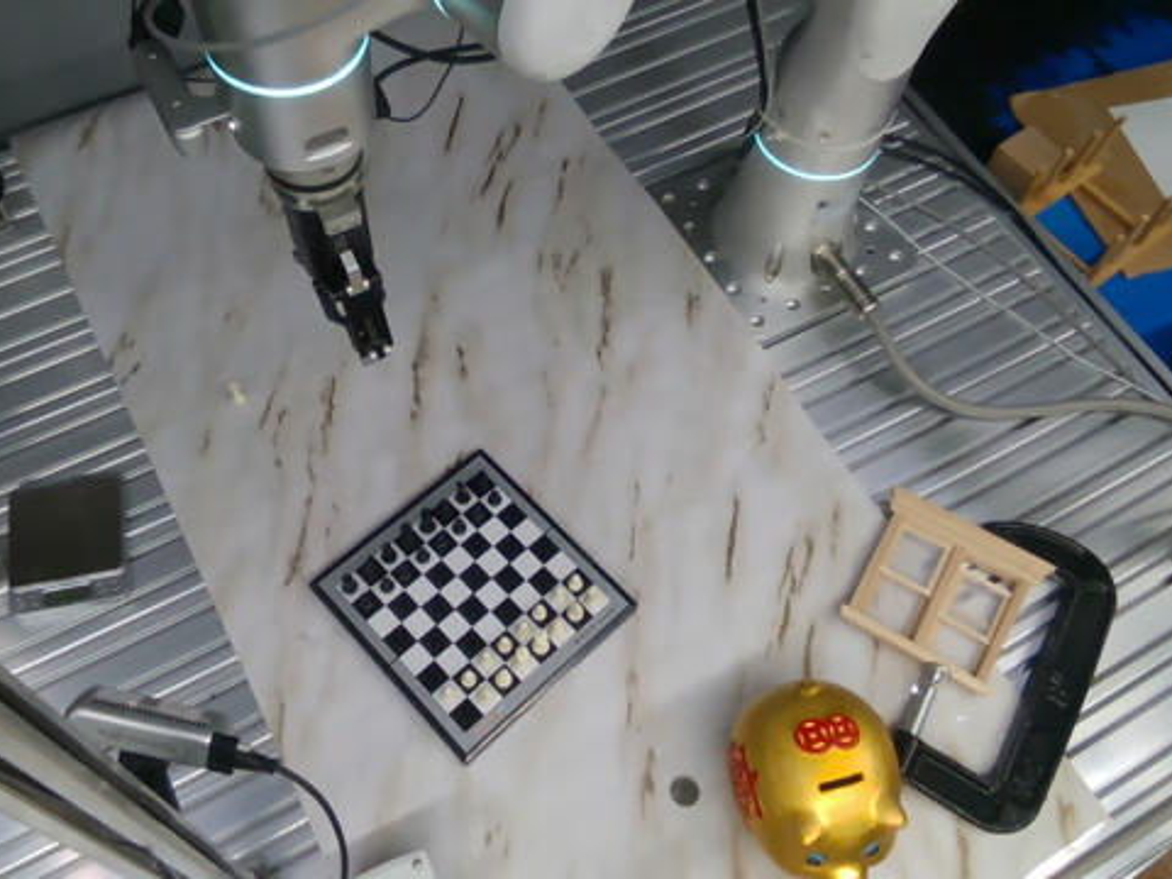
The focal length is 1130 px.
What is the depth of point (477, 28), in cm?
64.2
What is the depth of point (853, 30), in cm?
91.6
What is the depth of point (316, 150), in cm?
72.7
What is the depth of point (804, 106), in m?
1.01
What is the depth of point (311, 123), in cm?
70.4
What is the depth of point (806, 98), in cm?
100.6
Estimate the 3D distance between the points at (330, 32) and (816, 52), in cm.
48.9
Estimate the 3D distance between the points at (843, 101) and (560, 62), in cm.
44.0
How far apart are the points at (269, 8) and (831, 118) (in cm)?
57.1
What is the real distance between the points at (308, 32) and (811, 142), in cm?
55.8
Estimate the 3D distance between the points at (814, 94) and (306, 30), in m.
0.53
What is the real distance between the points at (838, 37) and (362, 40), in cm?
43.9
